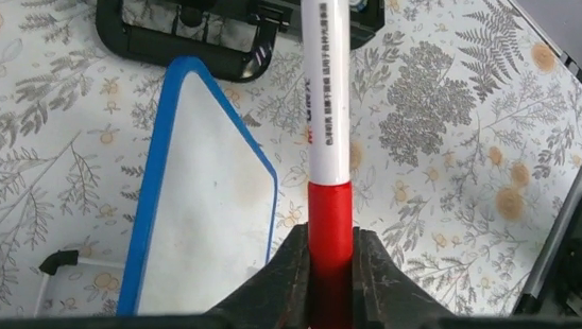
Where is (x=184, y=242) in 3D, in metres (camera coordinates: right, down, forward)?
(-0.043, 0.032, 0.192)

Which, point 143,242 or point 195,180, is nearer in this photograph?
point 143,242

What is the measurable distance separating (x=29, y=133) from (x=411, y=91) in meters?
0.35

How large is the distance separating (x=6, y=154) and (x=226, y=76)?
0.17 m

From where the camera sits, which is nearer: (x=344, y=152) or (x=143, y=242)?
(x=344, y=152)

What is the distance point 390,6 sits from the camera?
50.0 cm

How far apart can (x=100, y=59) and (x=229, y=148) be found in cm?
20.2

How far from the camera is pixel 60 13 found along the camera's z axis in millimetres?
388

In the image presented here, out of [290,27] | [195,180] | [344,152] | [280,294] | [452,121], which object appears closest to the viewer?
[280,294]

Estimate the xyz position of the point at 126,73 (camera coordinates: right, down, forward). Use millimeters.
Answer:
(-132, -73, 392)

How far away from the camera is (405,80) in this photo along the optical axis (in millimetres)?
482

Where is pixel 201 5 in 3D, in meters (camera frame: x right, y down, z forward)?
(-0.072, -0.131, 0.392)

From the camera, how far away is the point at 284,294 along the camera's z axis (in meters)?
0.09

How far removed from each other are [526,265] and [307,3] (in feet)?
1.57

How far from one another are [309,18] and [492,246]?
44.1cm

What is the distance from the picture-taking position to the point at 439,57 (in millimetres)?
505

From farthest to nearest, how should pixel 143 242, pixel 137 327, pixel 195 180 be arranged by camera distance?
pixel 195 180
pixel 143 242
pixel 137 327

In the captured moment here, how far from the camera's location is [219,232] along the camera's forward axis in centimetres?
23.9

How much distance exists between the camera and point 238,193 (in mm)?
268

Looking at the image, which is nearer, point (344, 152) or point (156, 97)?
point (344, 152)

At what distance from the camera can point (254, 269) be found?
325 millimetres

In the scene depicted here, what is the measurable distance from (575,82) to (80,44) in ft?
1.90

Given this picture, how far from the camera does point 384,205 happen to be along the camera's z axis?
0.44 meters
